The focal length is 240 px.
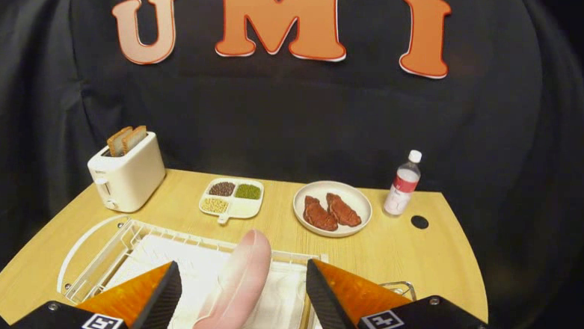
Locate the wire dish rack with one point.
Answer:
(107, 253)

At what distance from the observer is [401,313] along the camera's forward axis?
7.2 centimetres

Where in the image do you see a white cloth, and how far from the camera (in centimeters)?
(195, 275), 35.8 centimeters

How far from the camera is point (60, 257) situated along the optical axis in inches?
12.07

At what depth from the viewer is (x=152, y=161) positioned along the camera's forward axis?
1.766 ft

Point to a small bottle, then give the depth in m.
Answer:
[404, 183], 0.512 m

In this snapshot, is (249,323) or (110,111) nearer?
(249,323)

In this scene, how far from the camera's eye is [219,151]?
73.4 cm

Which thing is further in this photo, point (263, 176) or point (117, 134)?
point (263, 176)

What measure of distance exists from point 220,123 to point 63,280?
0.629 meters

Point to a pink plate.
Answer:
(235, 290)

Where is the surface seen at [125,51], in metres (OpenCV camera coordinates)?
(-0.501, -0.424, 0.564)

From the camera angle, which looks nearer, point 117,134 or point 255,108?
point 117,134

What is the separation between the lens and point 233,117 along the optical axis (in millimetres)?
666

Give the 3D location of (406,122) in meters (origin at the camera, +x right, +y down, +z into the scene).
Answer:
(0.322, -0.130, 0.617)

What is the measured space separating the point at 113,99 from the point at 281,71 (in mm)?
605

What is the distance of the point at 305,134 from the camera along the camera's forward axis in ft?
2.204

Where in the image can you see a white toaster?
[127,171]

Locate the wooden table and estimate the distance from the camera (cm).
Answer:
(428, 253), 45.4 cm

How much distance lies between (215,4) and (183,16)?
102 mm

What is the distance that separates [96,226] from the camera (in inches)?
15.86

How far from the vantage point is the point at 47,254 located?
0.297m

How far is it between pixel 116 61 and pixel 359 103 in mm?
771
